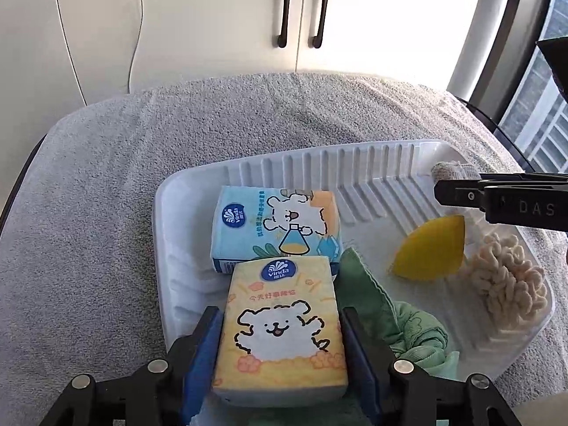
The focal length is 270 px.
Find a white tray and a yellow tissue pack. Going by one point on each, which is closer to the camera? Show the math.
White tray: at (380, 183), depth ≈ 21.6 cm
Yellow tissue pack: at (282, 352), depth ≈ 9.7 cm
Compare the depths: 9.7 < 21.6
Closer: yellow tissue pack
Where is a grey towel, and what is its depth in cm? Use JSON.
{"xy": [72, 296], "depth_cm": 14.7}
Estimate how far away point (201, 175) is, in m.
0.172
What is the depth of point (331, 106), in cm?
28.4
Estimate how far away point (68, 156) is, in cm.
22.5
